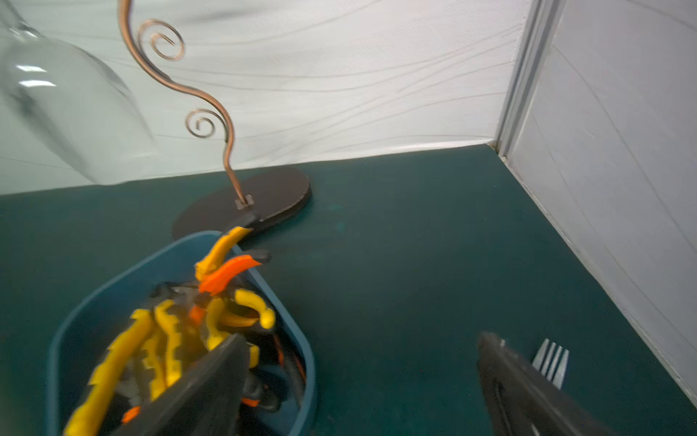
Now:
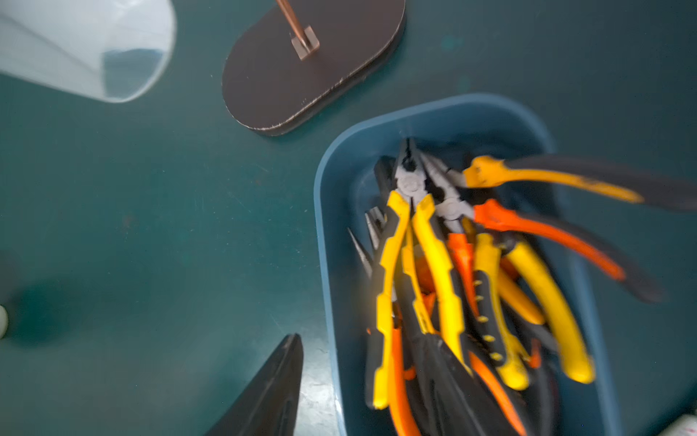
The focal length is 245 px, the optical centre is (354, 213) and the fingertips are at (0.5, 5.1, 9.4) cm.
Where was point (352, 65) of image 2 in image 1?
[270, 213]
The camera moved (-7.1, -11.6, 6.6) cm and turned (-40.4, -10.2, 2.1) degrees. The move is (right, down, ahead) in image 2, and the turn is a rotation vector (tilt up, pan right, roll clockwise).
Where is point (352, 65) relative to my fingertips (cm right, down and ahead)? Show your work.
In image 1: (270, 213)
Lens distortion: small
With the camera's turn undone = (270, 213) rotated by (40.4, 10.2, -2.1) degrees = (297, 14)
Disparity in x = 297 - 352 = -55 px
Pixels from centre = 297 - 354 = -57 px
Depth = (focal length · move right - pixels from centre · move ahead) / disparity = (245 · (-7.1) - (-57) · 6.6) / (-55) = (-1739.5 - (-376.2)) / (-55) = -1363.3 / (-55) = 24.8 cm
Right of the camera ≈ -0.2 cm
Down from the camera ≈ -13.9 cm
Offset = (right, down, depth) - fingertips = (-0.2, -13.9, 24.8) - (0.5, 5.1, 9.4) = (-0.7, -19.0, 15.4) cm
Between the fingers? no
